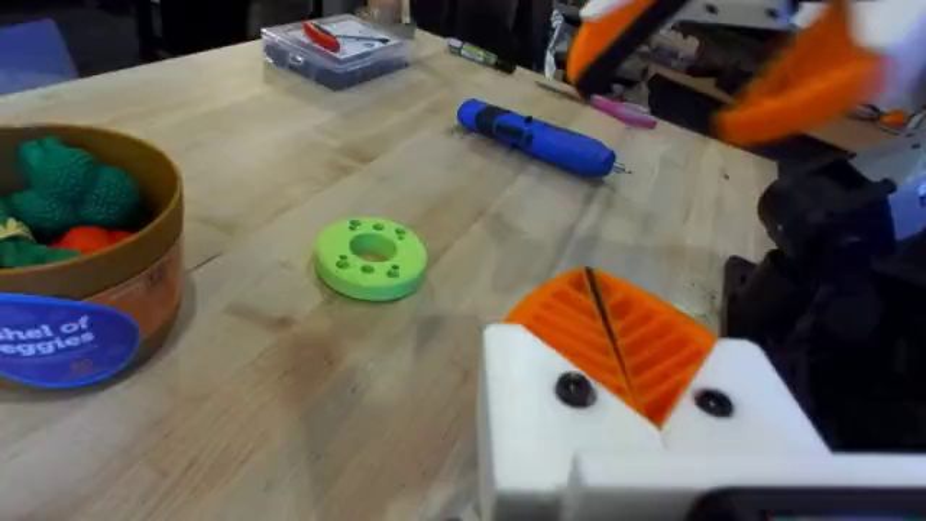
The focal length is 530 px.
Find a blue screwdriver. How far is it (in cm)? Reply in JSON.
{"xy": [536, 141], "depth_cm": 64.9}
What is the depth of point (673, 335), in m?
0.130
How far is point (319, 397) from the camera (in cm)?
32.5
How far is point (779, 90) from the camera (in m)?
0.229
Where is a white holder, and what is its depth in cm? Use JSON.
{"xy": [635, 433], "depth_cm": 10.1}
